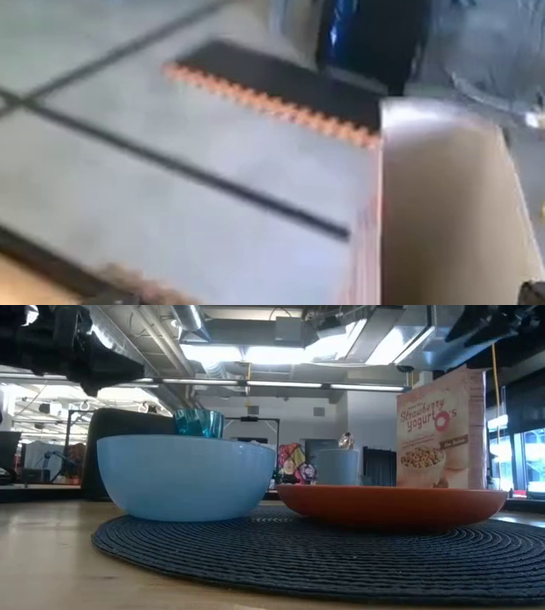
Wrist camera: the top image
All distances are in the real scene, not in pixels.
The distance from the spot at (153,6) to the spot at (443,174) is 3.26 m.
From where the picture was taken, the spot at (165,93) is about 2.58 m away.
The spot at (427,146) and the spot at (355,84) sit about 2.63 m from each other.
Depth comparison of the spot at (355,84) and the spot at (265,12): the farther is the spot at (265,12).
